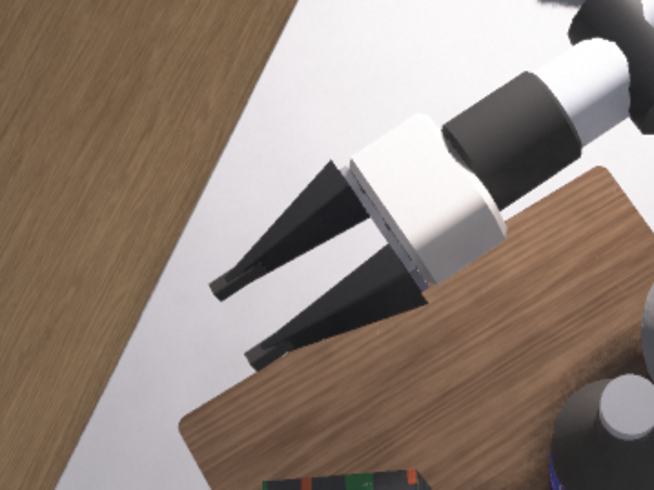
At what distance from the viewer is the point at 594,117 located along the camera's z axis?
0.645 m

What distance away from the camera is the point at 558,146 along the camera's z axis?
2.107 ft

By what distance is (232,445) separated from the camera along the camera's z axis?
2.854ft

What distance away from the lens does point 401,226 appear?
2.088 feet

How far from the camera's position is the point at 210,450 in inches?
34.31

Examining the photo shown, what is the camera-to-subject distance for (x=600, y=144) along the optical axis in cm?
89.6
